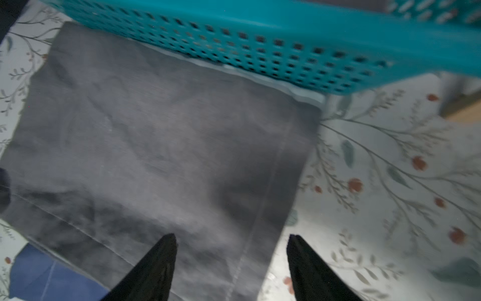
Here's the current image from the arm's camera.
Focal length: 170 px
[request] Is the gap between the fingertips and the grey cloth at <154, 145> smaller than 20 centimeters?
Options: No | Yes
[reply] Yes
[request] Could you work out the full three-part move from my fingertips to the teal basket at <331, 49>?
Options: right: 4.8 centimeters, down: 9.2 centimeters, forward: 3.4 centimeters | right: 4.8 centimeters, up: 9.2 centimeters, forward: 3.4 centimeters | left: 4.8 centimeters, down: 9.2 centimeters, forward: 3.4 centimeters | left: 4.8 centimeters, up: 9.2 centimeters, forward: 3.4 centimeters
[reply] right: 4.8 centimeters, up: 9.2 centimeters, forward: 3.4 centimeters
